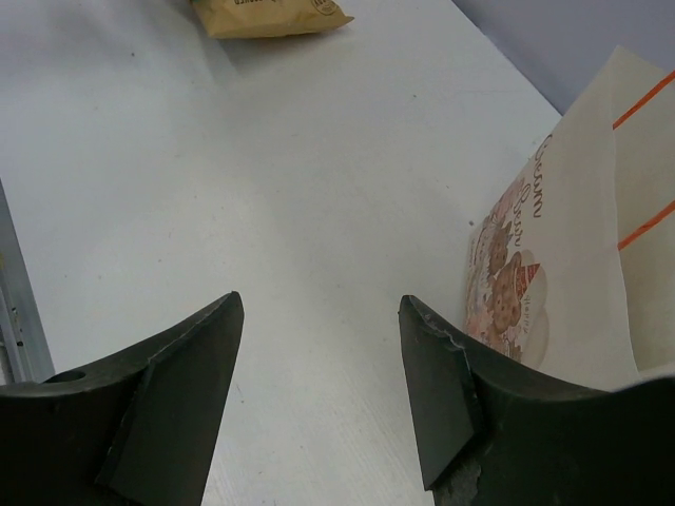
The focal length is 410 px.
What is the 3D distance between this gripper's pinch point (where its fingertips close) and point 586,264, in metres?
0.15

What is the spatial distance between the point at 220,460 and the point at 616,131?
1.330ft

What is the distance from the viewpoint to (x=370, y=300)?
1.508 feet

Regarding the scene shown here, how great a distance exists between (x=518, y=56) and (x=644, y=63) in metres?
0.43

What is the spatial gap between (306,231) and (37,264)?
30.5cm

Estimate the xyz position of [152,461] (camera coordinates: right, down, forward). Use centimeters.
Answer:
(-3.6, 4.0, 8.0)

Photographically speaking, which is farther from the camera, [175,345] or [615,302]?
[615,302]

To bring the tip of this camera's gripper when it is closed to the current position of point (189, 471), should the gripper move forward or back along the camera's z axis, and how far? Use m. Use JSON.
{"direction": "back", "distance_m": 0.049}

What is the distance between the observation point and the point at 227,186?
512 mm

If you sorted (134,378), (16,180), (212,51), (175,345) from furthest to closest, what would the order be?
(212,51), (16,180), (175,345), (134,378)

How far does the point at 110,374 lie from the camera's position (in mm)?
77

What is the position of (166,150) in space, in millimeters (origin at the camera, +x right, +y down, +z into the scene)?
(-221, -140, 529)

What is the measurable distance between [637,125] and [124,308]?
46.8 cm

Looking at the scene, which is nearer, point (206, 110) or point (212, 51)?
point (206, 110)

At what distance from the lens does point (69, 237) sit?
0.47 meters

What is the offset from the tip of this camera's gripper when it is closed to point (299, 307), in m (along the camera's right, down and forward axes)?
(-0.036, 0.036, 0.304)

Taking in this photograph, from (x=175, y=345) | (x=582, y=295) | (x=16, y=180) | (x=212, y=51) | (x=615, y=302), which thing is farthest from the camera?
(x=212, y=51)

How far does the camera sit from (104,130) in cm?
53.7

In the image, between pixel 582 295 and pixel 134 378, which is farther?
pixel 582 295

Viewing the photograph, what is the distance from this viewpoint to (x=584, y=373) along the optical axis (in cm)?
19.7

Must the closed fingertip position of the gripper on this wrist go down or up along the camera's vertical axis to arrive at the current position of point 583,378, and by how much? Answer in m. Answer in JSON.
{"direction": "down", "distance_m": 0.041}

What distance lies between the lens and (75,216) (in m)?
0.49

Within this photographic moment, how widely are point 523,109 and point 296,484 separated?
55.7 centimetres

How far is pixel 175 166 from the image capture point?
0.52 m

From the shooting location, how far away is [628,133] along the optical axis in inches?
8.51

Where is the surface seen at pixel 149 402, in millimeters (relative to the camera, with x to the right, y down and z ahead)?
(-36, 27, 78)

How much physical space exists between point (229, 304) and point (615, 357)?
0.16 m
